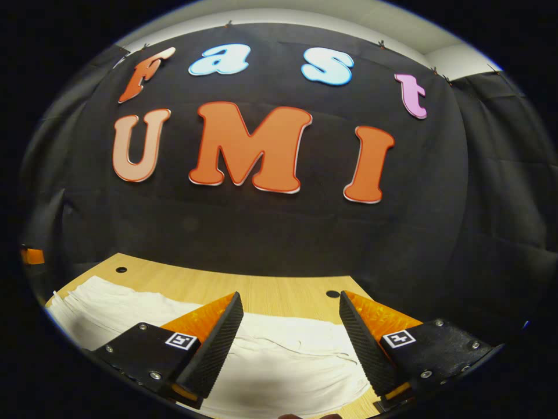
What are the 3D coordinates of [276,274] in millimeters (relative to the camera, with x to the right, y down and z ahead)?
(-12, 292, 692)

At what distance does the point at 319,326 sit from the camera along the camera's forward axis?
400mm

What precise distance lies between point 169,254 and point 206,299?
0.285 metres

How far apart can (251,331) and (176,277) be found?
38.3 centimetres

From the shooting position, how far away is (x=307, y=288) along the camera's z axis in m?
0.635

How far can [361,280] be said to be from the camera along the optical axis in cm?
72.5

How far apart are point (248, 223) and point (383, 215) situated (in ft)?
1.617

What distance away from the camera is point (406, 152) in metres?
0.547

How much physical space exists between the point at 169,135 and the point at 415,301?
1283mm

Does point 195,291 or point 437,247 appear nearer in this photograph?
point 195,291

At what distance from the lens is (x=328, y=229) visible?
0.630 m

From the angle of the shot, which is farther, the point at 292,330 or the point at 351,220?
the point at 351,220

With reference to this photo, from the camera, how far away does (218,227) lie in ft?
1.978

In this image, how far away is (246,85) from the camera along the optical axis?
1.448 ft

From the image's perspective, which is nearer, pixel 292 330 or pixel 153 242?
pixel 292 330

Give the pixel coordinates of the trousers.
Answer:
(286,361)

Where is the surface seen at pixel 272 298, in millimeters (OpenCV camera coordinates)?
(-23, 332, 549)

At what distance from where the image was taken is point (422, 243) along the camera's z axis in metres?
0.679
